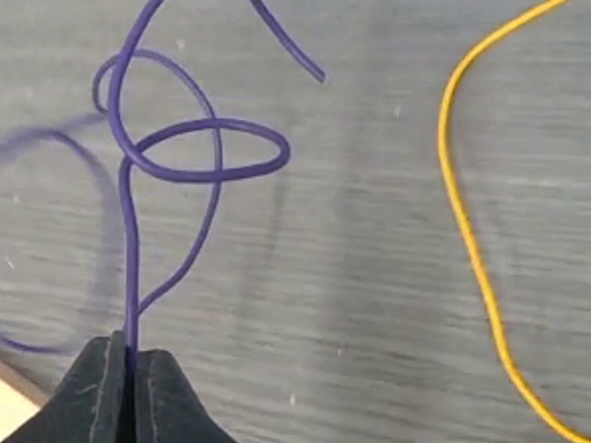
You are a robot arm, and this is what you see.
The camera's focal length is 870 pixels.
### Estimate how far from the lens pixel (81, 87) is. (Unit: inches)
11

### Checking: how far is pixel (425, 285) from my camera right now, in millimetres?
238

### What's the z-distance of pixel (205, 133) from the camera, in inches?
10

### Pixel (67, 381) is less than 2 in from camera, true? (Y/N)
N

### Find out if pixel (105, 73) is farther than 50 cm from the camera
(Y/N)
N

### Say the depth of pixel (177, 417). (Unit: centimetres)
10

